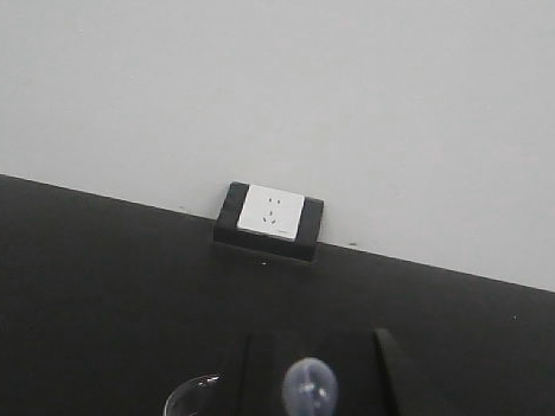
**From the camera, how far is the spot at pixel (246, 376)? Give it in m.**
0.097 m

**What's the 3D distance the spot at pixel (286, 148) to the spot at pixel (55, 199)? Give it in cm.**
34.7 cm

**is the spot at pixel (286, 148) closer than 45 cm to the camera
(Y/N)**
N

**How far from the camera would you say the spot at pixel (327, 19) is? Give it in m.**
0.810 m

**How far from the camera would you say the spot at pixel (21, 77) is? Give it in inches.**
35.0 in

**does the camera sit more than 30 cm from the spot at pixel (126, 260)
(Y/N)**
Y

